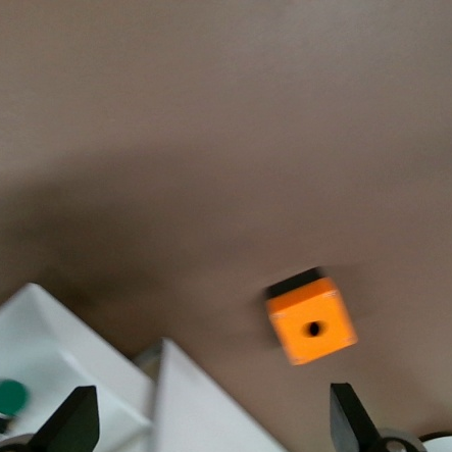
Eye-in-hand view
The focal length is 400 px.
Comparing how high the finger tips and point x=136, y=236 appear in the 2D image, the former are lower.
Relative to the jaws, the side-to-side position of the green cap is 23 cm to the left.
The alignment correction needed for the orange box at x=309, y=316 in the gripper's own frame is 9 cm to the right and 5 cm down.
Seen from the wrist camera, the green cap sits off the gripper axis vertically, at 12 cm down.
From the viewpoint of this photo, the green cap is 40 cm away.
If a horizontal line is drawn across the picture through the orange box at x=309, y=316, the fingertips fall below it.
